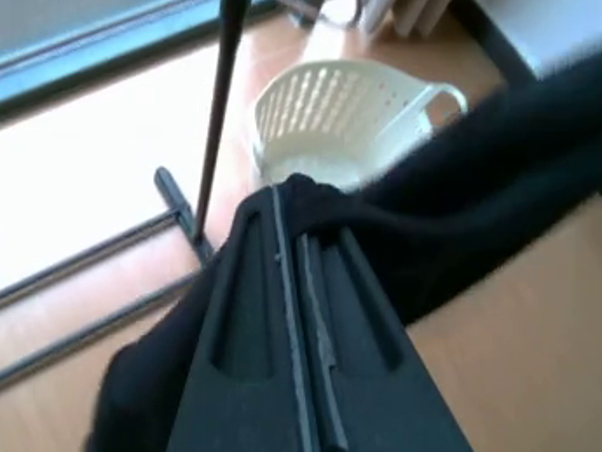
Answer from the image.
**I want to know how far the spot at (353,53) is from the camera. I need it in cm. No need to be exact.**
161 cm

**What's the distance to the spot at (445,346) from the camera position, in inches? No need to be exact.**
53 in

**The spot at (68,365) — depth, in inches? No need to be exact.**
46 in

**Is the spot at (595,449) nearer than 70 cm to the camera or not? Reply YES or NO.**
NO

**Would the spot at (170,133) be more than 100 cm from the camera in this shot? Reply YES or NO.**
YES

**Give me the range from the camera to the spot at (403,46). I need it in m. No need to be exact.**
1.66 m

